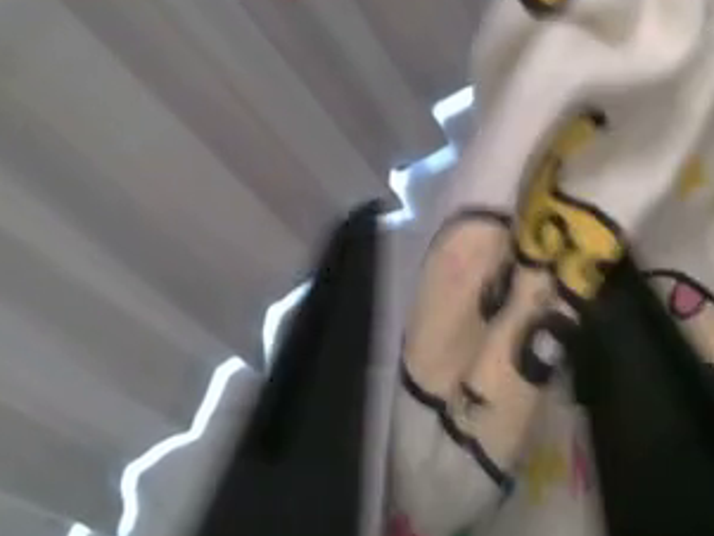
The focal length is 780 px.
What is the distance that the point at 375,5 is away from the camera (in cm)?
144.3

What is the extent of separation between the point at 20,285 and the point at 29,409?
0.790 ft

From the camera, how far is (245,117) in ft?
4.598

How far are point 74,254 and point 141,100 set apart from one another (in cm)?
27.9

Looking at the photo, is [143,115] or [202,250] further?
[202,250]

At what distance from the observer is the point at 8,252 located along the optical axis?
4.068ft

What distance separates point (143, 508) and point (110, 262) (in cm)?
49.7

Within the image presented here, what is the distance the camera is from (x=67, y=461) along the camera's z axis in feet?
4.763

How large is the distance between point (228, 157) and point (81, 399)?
1.674 feet

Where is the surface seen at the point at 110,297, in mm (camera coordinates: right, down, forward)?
(-429, 50, 1382)

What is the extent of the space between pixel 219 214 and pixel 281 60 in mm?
304

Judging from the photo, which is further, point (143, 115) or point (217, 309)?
point (217, 309)

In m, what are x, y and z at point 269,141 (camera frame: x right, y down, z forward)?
(-0.161, -0.238, 1.447)

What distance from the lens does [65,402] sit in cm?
141.1

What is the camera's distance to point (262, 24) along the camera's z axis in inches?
52.55

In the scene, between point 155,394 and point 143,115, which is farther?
point 155,394

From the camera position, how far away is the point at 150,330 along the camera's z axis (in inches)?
57.63

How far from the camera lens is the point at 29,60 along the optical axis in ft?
3.765

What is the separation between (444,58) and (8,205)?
899 mm

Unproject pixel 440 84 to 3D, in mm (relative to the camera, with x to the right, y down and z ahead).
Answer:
(179, -395, 1639)

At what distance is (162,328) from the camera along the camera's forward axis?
4.826ft
